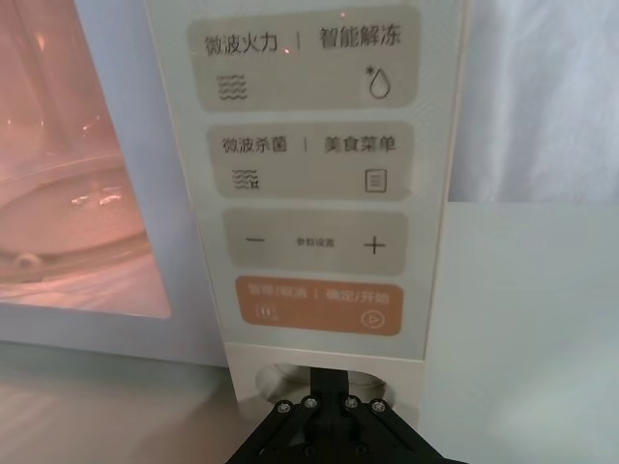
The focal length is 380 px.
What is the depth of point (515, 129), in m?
0.426
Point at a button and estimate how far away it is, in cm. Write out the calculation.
Location: (351, 242)
Edges: (228, 239), (406, 244)
Span in the image = sqrt((406 - 228)^2 + (244 - 239)^2) = 178 px
True span ≈ 5.8 cm
Depth = focal length * true span / span in the image = 380 * 5.8 / 178 = 12.4 cm
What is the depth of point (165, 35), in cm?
9.8
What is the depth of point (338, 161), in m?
0.107
